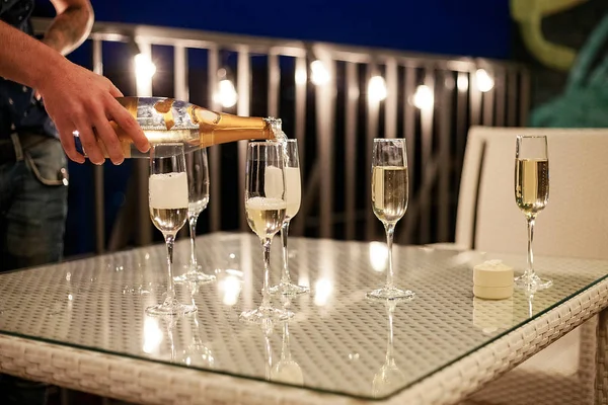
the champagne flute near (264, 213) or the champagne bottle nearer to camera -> champagne flute
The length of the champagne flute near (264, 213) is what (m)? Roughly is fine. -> 0.2
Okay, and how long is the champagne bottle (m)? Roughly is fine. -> 0.3
